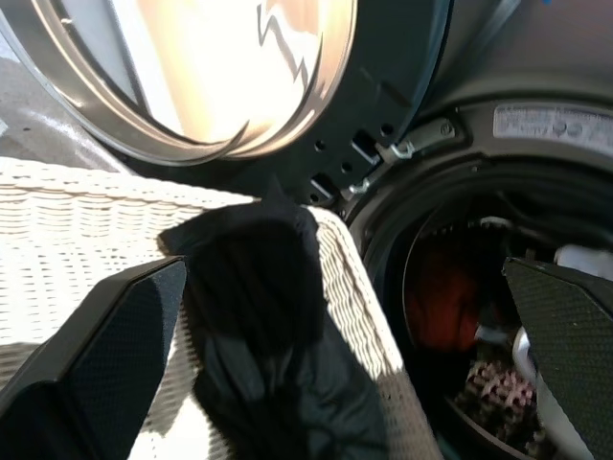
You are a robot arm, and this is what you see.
[request] Is the separation between the spot at (250, 135) and the camera under 0.8 m? True or false?
[reply] true
[request] dist the spot at (149, 103) to the spot at (573, 288)?
[reply] 0.389 m
[request] what is distance of the spot at (391, 126) to the camera
[reply] 0.299 m
[request] Looking at this photo, is the spot at (498, 83) or the spot at (598, 139) farther from where the picture was taken?
[reply] the spot at (498, 83)
[request] Okay, how far behind the spot at (573, 288) does the spot at (149, 103) sit?
[reply] 0.292 m
[request] Find the distance between the spot at (238, 173) and the camera.
[reply] 0.386 m
[request] Report the point-to-point distance between the spot at (250, 135) and the spot at (391, 126).
[reply] 0.124 m
